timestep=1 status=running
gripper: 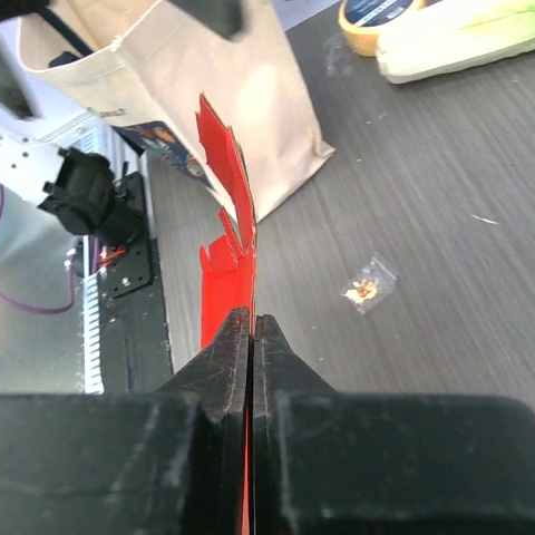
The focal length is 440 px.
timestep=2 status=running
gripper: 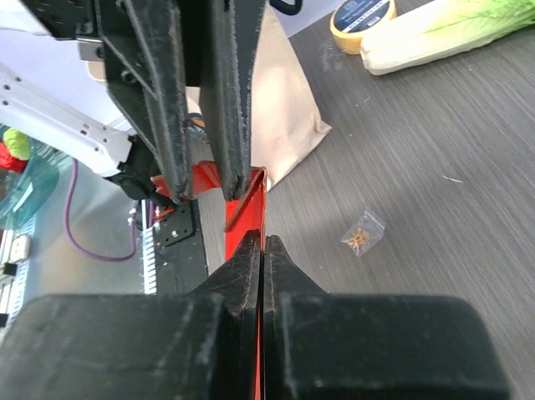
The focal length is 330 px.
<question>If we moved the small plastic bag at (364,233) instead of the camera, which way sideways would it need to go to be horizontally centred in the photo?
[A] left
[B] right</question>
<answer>A</answer>
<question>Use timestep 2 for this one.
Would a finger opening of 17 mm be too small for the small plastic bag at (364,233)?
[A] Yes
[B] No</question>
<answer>A</answer>
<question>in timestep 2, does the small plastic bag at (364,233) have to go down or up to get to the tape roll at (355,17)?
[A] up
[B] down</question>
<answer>A</answer>
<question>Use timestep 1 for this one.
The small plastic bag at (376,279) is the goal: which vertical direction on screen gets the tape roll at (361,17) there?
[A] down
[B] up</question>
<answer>A</answer>
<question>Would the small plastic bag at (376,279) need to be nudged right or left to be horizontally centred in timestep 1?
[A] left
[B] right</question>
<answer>A</answer>
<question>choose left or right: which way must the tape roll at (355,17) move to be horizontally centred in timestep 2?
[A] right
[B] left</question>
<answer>B</answer>
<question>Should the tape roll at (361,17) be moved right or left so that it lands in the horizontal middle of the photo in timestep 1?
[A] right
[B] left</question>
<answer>B</answer>
